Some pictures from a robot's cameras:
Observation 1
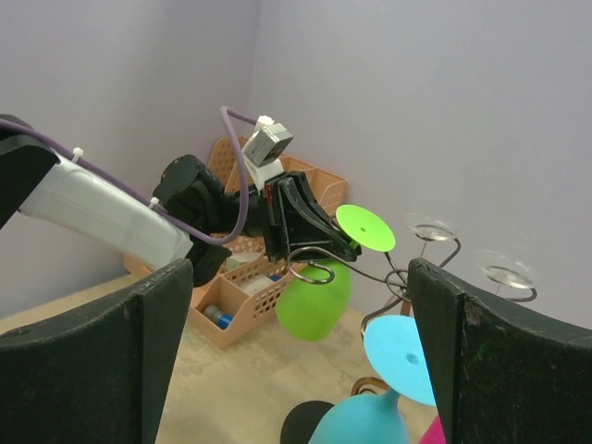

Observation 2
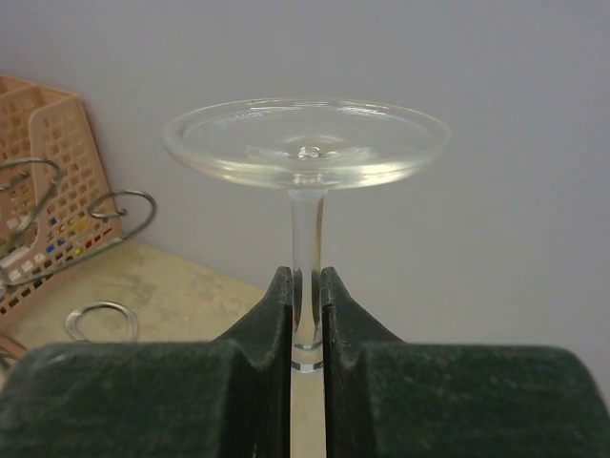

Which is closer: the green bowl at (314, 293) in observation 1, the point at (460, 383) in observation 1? point at (460, 383) in observation 1
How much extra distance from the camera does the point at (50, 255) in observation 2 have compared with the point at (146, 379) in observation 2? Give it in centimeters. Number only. 56.4
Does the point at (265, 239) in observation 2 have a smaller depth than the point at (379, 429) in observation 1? no
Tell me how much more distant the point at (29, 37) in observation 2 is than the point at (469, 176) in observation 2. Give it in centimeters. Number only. 12.9
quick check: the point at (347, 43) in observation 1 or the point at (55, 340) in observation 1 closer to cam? point at (55, 340) in observation 1
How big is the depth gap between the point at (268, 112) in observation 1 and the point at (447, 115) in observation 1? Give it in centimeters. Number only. 23.0
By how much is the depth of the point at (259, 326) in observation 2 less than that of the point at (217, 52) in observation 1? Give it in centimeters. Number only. 68.9
